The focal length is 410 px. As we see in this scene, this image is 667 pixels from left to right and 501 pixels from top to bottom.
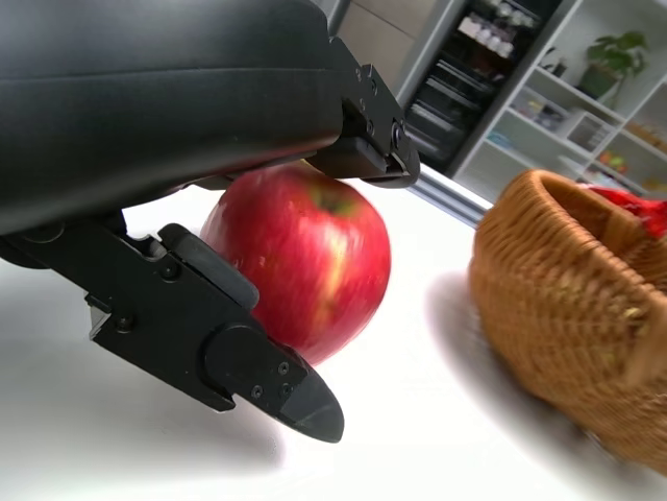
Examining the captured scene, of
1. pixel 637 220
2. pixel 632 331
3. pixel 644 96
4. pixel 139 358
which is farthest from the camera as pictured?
pixel 644 96

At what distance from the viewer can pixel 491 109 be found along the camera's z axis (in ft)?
10.253

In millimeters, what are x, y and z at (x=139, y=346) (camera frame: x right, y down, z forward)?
(-43, 21, 88)

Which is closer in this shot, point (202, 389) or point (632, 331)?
point (202, 389)

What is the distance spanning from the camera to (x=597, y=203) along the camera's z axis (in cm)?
28.4

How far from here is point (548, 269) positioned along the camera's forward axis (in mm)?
188

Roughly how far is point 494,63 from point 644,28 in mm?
1062

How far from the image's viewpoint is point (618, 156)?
3232mm

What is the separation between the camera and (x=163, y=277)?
0.293 ft

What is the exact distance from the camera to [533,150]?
3357mm

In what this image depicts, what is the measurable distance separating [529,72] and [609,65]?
0.636 m

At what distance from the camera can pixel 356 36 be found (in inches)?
87.84

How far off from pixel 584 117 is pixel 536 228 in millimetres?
3631

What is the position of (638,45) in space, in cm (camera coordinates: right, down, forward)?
(216.1, -148.2, 295.5)

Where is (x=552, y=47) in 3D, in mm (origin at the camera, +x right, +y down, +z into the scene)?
(1606, -1526, 3074)

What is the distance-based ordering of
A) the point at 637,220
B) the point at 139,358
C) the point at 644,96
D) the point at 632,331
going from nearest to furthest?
1. the point at 139,358
2. the point at 632,331
3. the point at 637,220
4. the point at 644,96

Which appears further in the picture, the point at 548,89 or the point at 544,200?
the point at 548,89

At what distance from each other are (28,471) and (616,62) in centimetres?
389.3

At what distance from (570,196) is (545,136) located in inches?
136.70

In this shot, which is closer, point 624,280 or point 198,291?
point 198,291

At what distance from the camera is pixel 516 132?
3328 mm

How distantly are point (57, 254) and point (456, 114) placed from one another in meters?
3.371

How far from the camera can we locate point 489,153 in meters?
3.389
